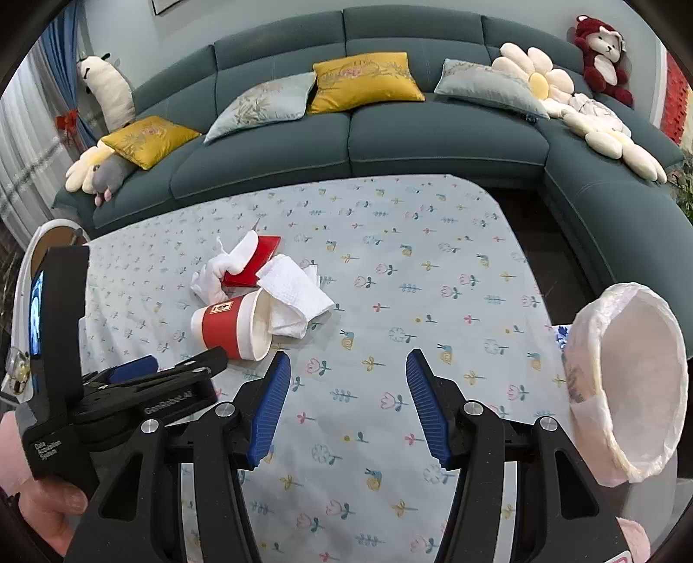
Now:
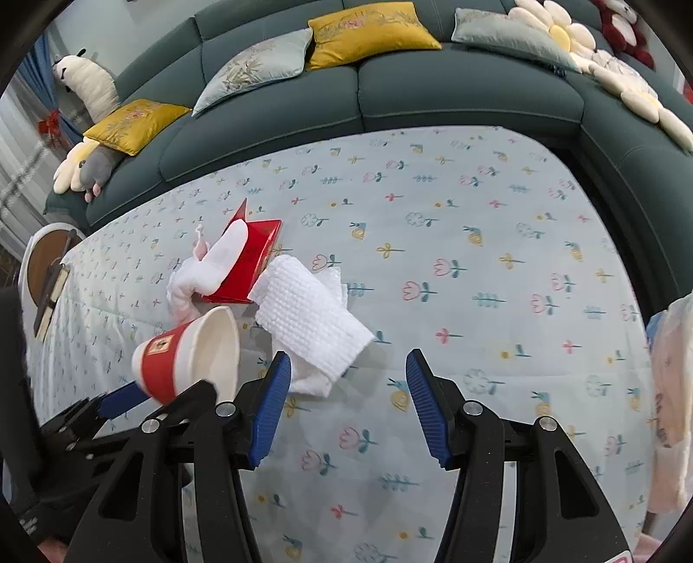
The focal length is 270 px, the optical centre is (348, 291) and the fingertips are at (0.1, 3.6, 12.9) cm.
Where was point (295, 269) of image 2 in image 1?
[290, 262]
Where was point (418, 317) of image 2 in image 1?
[362, 297]
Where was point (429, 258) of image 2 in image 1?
[374, 263]
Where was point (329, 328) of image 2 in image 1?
[307, 295]
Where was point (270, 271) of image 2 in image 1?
[274, 261]
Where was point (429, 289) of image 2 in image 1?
[371, 281]
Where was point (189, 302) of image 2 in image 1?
[220, 281]
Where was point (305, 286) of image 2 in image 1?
[295, 272]
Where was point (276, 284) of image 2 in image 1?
[278, 267]
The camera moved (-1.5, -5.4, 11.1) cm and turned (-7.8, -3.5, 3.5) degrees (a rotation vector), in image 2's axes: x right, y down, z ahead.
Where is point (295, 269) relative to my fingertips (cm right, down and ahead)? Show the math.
Same point in image 1: (290, 262)
Lens distortion: small
Corrected for the turn = (290, 262) rotated by (7.8, 3.5, -3.5) degrees = (303, 228)
Parallax in y = 228 - 269 = -41 px
Pixels from centre = 228 - 291 = -63 px
Depth = (focal length * move down - pixels from centre * move ahead) / parallax = (270 * (-5.4) - (-63) * 11.1) / (-41) = (-1458 - (-699.3)) / (-41) = -758.7 / (-41) = 18.5 cm
Right of the camera = (x - centre x) * depth / focal length = (295 - 348) * 18.5 / 270 = -3.6 cm
Down from the camera = (y - centre y) * depth / focal length = (269 - 291) * 18.5 / 270 = -1.5 cm
Offset = (right, down, depth) - fingertips = (-3.6, -1.5, 18.5) - (0.1, 3.6, 12.9) = (-3.7, -5.1, 5.6) cm
Is that point where the fingertips would close? no
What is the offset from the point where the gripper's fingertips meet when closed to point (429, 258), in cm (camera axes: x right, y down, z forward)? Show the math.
Same point in image 1: (374, 263)
Lens distortion: too large to triangulate
Depth by eye: about 19.7 cm
Right of the camera: about 6.2 cm
Down from the camera: about -2.5 cm
Offset = (right, down, depth) - fingertips = (6.2, -2.5, 19.7) - (0.1, 3.6, 12.9) = (6.1, -6.1, 6.8) cm
Is that point where the fingertips would close? no
